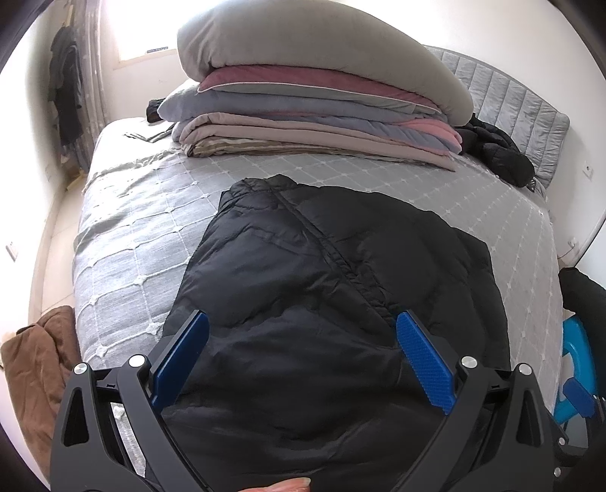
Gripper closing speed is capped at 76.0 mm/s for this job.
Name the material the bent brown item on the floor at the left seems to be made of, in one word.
Fabric
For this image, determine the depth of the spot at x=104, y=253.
252 mm.
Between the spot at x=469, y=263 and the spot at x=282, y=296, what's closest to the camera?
The spot at x=282, y=296.
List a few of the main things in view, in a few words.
Bed, folded bedding, dark padded item, headboard, gripper
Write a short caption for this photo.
Gripper over a bedroom bed
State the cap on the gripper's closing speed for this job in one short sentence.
The gripper's closing speed is capped at 76.0 mm/s.
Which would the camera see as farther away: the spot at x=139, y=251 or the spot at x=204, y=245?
The spot at x=139, y=251.
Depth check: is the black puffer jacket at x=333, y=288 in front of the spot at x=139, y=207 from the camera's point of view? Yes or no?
Yes.
